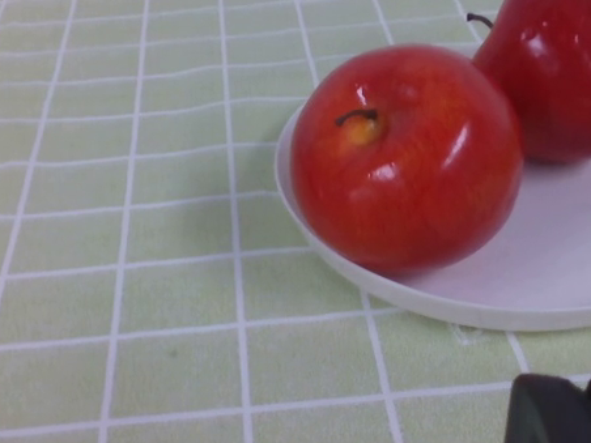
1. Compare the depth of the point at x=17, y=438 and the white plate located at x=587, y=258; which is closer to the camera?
point at x=17, y=438
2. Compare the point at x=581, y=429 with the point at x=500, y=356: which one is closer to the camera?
point at x=581, y=429
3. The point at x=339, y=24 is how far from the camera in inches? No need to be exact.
19
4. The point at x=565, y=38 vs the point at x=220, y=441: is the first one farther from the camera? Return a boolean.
true
